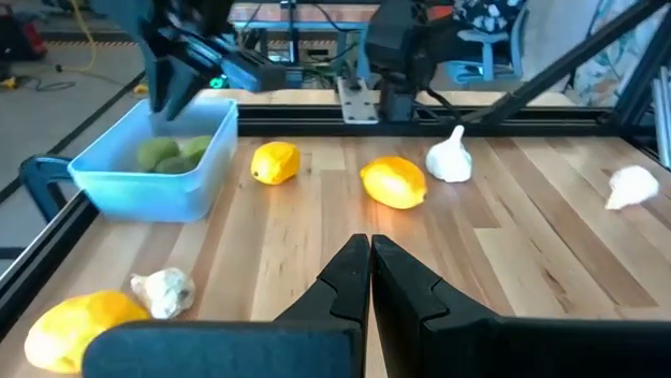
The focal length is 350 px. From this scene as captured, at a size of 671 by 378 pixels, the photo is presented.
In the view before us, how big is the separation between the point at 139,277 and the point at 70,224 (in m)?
0.11

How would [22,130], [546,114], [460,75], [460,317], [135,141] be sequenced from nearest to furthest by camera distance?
[460,317] → [135,141] → [546,114] → [460,75] → [22,130]

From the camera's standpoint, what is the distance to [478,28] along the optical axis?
5.905 ft

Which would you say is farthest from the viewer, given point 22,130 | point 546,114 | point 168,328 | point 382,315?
point 22,130

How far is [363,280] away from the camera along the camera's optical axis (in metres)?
0.07

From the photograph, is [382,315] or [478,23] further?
[478,23]

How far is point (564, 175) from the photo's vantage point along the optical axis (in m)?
0.46

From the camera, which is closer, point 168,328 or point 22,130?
point 168,328

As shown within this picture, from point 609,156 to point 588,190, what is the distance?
0.369 ft

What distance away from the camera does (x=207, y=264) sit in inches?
12.89

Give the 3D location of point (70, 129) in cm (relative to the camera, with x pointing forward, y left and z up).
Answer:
(230.0, 174.9, 39.3)

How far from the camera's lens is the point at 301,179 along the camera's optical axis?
0.44 m

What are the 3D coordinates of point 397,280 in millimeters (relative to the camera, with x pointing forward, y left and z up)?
(73, -13, -19)

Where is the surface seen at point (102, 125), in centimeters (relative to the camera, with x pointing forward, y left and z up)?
(236.0, 157.7, 43.2)

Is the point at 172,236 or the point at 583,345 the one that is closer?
the point at 583,345

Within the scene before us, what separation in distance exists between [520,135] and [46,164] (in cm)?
62.5

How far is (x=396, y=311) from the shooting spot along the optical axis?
0.238ft

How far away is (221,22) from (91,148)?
201 mm

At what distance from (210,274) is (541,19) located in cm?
347.7

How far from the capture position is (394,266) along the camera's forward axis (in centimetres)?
8.0

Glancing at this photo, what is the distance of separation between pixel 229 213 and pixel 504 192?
32.8cm

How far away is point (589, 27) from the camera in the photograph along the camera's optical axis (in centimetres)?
270.3

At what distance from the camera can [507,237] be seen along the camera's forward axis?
36.2 centimetres
